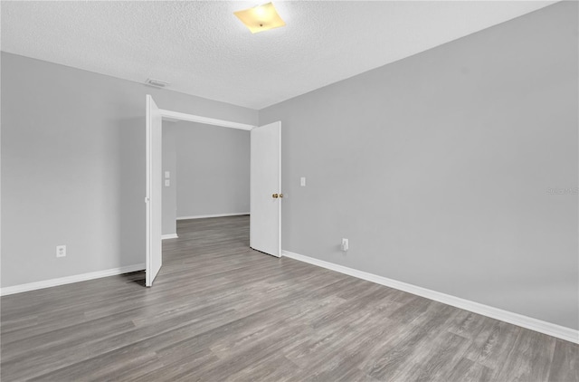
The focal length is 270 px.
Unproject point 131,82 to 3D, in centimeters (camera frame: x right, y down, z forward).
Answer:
(-202, -139, 345)

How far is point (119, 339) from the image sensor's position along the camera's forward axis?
1.93 meters

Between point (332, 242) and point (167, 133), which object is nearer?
point (332, 242)

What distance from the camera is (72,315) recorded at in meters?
2.30

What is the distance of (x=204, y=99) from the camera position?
4102mm

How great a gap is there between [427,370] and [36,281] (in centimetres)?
374

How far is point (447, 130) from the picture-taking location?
99.3 inches

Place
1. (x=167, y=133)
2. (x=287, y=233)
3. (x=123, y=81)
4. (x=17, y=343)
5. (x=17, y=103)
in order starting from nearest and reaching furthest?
1. (x=17, y=343)
2. (x=17, y=103)
3. (x=123, y=81)
4. (x=287, y=233)
5. (x=167, y=133)

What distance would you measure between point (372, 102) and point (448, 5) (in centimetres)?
120

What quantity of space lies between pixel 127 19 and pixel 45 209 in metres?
2.19

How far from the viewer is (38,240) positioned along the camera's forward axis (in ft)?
9.42

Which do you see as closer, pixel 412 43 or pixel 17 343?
pixel 17 343

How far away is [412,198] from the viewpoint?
9.14 feet

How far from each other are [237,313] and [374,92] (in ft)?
8.93

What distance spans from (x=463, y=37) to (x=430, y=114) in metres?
0.69

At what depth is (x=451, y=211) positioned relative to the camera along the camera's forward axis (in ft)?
8.27

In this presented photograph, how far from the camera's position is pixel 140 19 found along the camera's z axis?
2160 millimetres

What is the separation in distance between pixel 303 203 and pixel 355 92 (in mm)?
1658

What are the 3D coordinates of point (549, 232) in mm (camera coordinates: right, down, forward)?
(1958, 310, 2027)

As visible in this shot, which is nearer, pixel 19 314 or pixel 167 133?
pixel 19 314

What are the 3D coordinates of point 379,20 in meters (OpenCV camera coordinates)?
(0.72, -1.37, 2.17)

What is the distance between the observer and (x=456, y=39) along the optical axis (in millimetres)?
2453

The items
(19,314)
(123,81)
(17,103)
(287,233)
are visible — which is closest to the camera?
(19,314)
